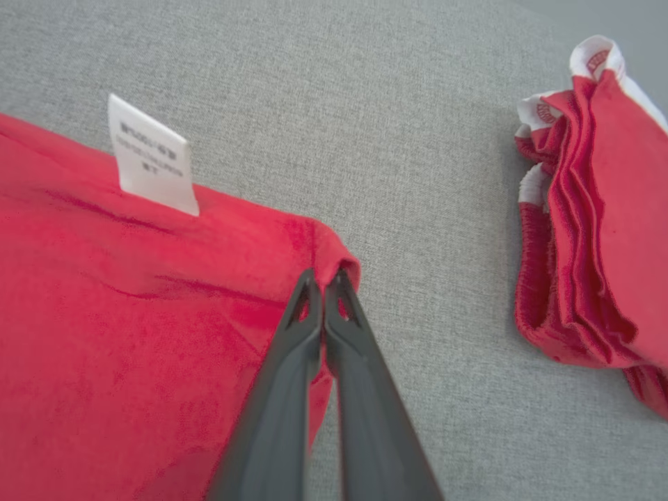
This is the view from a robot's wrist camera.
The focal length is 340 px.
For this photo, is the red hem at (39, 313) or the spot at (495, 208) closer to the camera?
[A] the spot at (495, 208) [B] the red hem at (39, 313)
B
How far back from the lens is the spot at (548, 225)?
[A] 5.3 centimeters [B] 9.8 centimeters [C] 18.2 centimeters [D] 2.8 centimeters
C
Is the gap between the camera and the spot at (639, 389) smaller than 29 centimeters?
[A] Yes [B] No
A
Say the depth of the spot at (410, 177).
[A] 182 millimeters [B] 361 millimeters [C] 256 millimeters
A
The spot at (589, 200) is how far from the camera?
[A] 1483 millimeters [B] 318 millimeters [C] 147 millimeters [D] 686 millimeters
C
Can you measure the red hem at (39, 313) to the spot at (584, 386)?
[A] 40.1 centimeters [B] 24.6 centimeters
B
